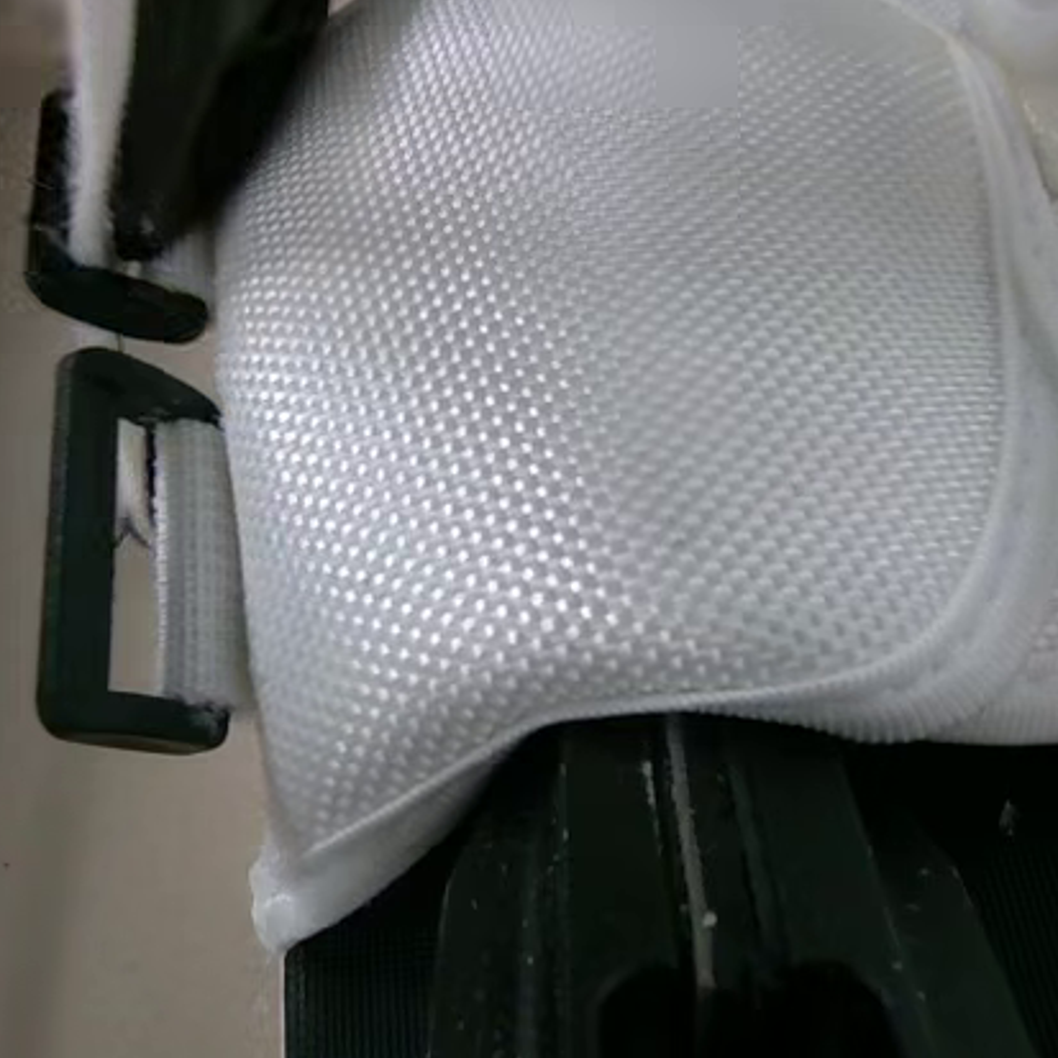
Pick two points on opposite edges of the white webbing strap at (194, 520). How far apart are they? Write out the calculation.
True size ≈ 2.4 cm
Endpoints: (190, 420), (204, 702)
Size in pixels = sqrt((204 - 190)^2 + (702 - 420)^2) = 282 px
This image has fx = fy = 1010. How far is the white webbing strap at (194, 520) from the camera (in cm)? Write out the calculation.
Depth = focal length * true size / size in pixels = 1010 * 2.4 / 282 = 8.6 cm
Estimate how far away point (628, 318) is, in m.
0.070
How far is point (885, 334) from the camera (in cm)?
7.2
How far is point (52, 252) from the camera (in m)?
0.087
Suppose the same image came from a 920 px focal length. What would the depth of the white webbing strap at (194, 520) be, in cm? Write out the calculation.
Depth = focal length * true size / size in pixels = 920 * 2.4 / 282 = 7.8 cm
